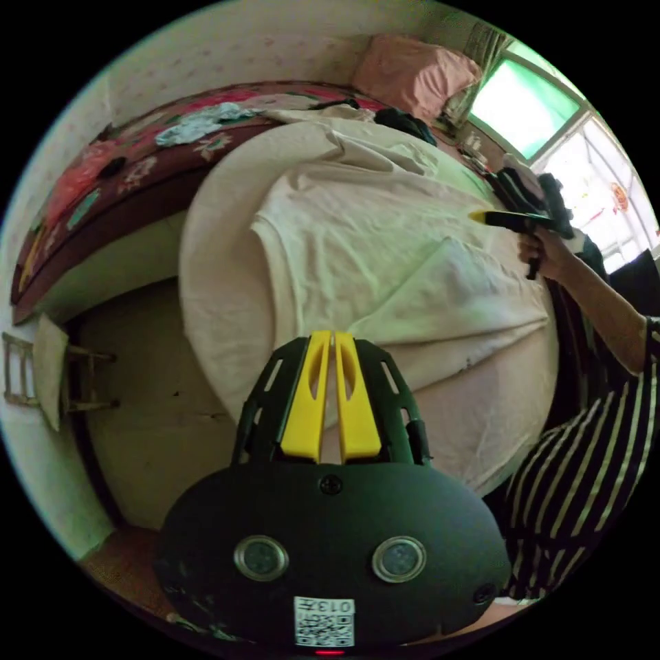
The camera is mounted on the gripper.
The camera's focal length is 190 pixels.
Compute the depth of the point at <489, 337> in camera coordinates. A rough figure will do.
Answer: 0.24 metres
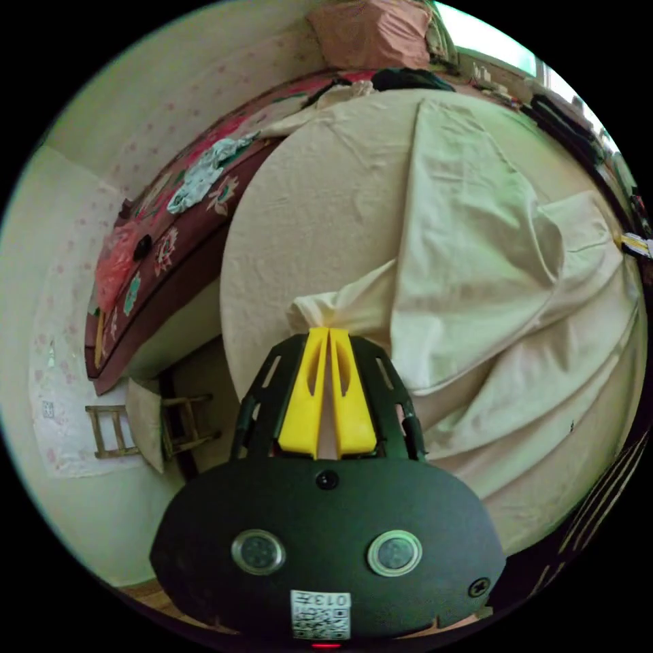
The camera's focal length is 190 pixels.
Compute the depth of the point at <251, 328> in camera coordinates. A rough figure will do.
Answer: 0.20 metres
